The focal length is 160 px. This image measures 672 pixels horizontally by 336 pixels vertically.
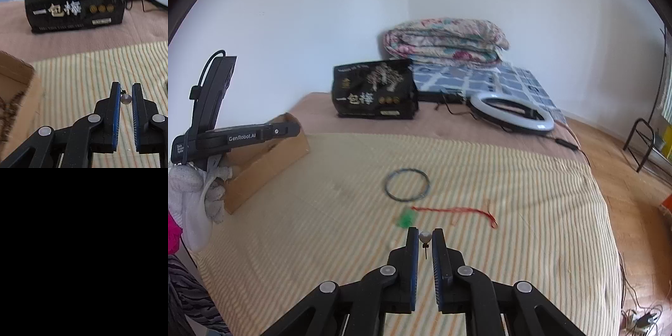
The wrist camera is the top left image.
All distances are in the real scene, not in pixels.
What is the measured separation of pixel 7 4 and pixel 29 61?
0.957 feet

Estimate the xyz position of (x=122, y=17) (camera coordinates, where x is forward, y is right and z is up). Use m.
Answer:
(0.359, 0.091, 0.162)

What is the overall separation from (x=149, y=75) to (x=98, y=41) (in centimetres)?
13.5

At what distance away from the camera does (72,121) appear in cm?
24.2

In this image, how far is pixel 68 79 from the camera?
0.935ft

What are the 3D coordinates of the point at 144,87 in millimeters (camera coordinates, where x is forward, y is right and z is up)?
(266, 105, -8)

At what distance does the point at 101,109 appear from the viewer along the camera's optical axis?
9.5cm

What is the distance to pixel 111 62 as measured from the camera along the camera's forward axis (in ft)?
0.990

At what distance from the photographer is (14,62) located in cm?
23.6

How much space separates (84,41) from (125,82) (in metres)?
0.135

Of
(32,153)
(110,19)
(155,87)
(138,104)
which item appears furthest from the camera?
(110,19)

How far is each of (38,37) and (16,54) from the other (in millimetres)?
69

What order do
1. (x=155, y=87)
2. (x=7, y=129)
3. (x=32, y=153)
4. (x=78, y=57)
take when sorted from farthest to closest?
1. (x=78, y=57)
2. (x=155, y=87)
3. (x=7, y=129)
4. (x=32, y=153)

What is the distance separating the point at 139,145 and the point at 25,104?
0.166 m

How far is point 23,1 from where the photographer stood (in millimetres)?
453

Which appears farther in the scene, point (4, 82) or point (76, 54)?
point (76, 54)

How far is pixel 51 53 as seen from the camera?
0.326 m

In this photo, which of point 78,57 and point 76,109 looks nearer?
point 76,109

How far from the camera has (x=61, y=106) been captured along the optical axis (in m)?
0.256

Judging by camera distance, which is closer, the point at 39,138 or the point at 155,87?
the point at 39,138

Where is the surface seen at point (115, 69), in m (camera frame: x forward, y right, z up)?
(0.291, 0.058, 0.027)

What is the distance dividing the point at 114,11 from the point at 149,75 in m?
0.176

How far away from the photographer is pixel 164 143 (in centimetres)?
6.3
